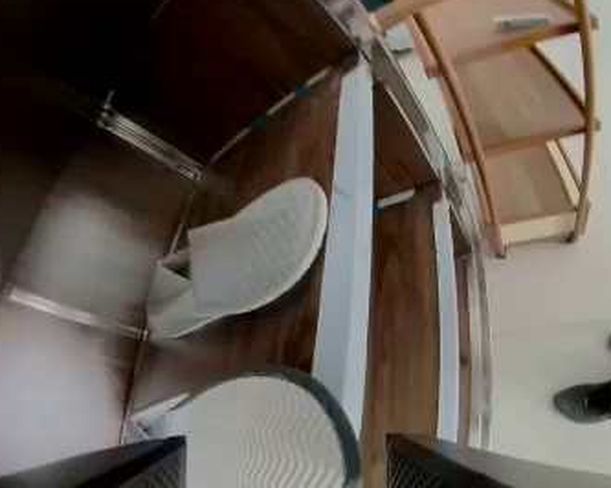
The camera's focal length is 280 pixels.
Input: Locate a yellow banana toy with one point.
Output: I can't see the yellow banana toy here.
Input: For my depth test, please say which of the spot at pixel x=411, y=122 and the spot at pixel x=516, y=193 is the farther object.
Output: The spot at pixel x=516, y=193 is more distant.
Input: Locate a shelf and estimate the distance from the camera (cm).
Output: x=406, y=321, 42.5 cm
Input: Who is nearer to the camera, the spot at pixel x=197, y=266 or the spot at pixel x=285, y=254?
Output: The spot at pixel x=285, y=254.
